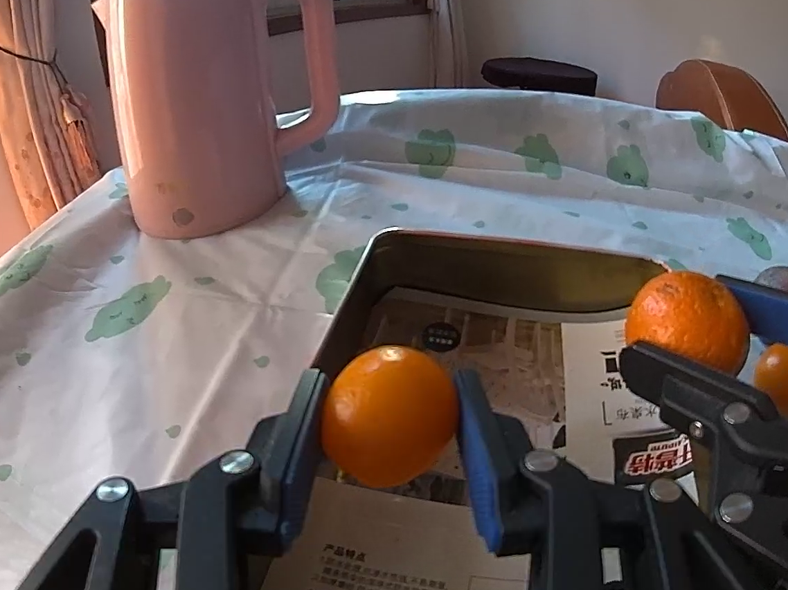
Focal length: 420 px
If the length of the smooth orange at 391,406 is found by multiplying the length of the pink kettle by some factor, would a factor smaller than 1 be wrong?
No.
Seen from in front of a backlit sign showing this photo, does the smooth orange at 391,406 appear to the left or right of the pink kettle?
Right.
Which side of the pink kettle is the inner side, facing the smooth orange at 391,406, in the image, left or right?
Right.
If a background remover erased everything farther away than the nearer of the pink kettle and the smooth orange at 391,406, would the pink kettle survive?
No.
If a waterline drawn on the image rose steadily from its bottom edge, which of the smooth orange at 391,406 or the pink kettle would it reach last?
The pink kettle.
